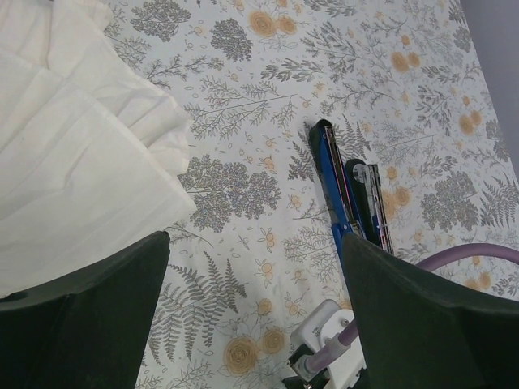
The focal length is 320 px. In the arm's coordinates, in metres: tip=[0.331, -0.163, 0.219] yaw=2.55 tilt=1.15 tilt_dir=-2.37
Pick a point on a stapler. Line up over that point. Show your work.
Stapler: pixel (350, 194)
Where the gripper would land: (175, 257)
Gap right in the picture ~ 0.215 m
Gap up in the picture ~ 0.085 m
Picture right, in the arm's axes = (cos(yaw), sin(yaw)) = (cos(2.55), sin(2.55)) = (-0.830, 0.558)
Picture up, in the arm's axes = (-sin(yaw), cos(yaw)) = (-0.558, -0.830)
Move = gap right * picture right + gap up * picture up = 0.215 * (-0.830, 0.558) + 0.085 * (-0.558, -0.830) = (-0.226, 0.049) m
New position = tip + move = (0.331, -0.163) + (-0.226, 0.049) = (0.105, -0.114) m
Distance to move = sqrt((-0.226)**2 + 0.049**2) = 0.231 m
Lined up before the move (within 0.02 m)? 0.231 >= 0.02, so no
